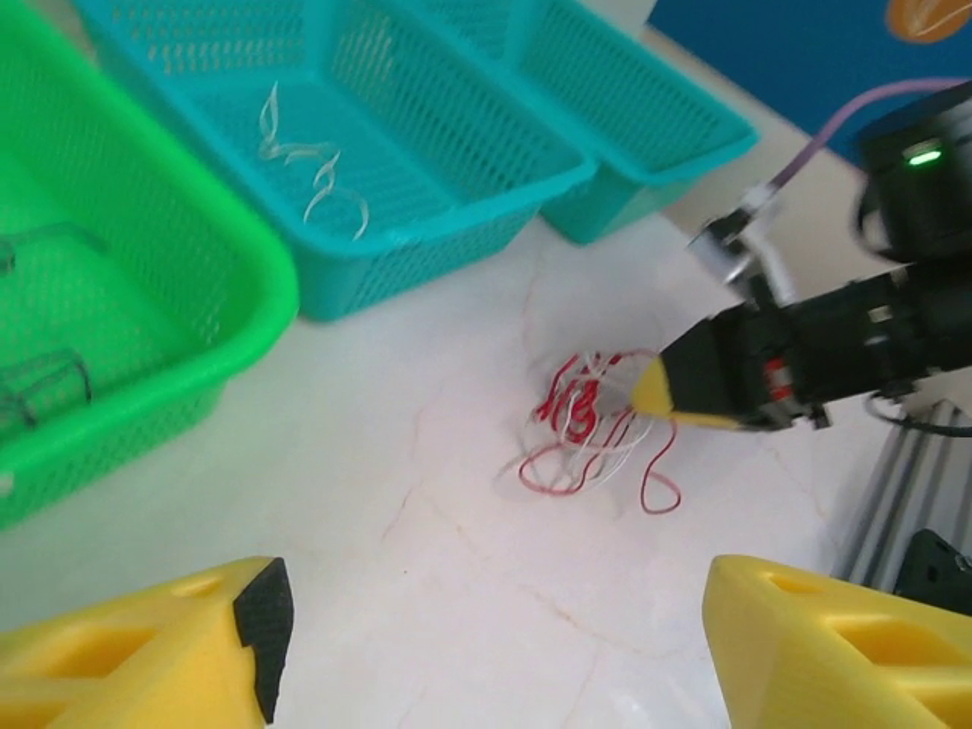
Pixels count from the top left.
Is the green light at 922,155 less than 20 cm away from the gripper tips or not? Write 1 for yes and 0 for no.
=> 0
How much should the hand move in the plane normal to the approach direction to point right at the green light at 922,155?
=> right: 18.1 cm / up: 4.3 cm
